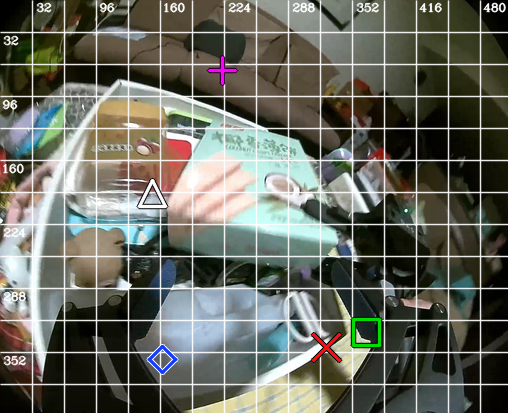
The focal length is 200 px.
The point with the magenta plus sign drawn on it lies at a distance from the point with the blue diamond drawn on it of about one hundred nine centimetres.
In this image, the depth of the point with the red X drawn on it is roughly sixteen centimetres.
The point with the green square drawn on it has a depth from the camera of six centimetres.
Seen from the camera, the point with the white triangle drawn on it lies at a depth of nineteen centimetres.
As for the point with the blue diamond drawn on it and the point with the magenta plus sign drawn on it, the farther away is the point with the magenta plus sign drawn on it.
